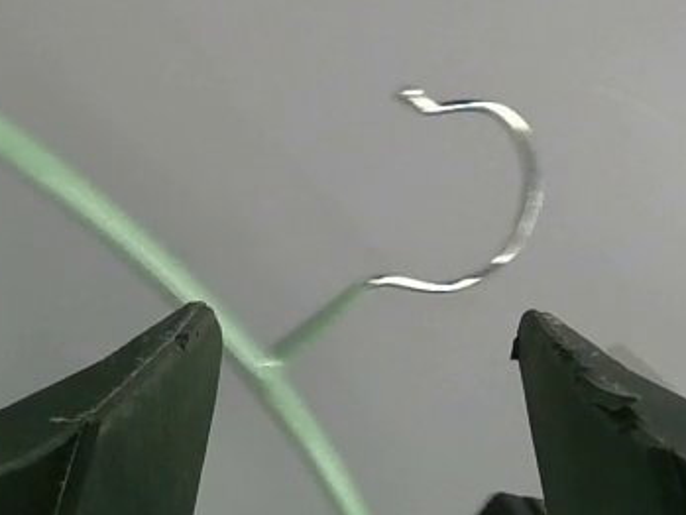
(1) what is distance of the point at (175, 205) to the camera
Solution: 54.6 cm.
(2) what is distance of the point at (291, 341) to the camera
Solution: 59.8 cm.
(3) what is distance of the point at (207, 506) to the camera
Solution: 69.7 cm.
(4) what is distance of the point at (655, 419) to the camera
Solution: 8.9 cm.
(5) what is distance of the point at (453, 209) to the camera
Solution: 53.3 cm.
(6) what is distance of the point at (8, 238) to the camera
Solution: 56.9 cm.
